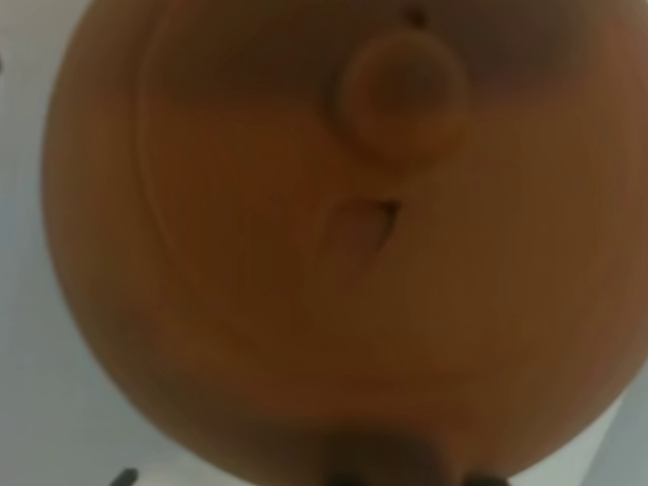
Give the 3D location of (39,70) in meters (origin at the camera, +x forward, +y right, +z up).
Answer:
(0.184, -0.051, 0.031)

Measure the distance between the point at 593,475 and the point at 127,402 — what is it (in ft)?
0.943

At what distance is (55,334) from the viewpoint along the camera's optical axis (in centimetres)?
21.0

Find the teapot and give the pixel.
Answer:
[373, 193]

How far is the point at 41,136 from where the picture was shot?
7.43 inches

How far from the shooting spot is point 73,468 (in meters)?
0.228

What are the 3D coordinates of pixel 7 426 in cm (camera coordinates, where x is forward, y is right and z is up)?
(21.1, -6.6, -3.9)

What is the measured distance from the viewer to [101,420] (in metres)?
0.228

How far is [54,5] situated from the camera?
0.594 ft

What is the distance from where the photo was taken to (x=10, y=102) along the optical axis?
182mm

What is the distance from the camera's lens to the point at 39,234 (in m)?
0.197

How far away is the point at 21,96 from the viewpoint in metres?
0.183
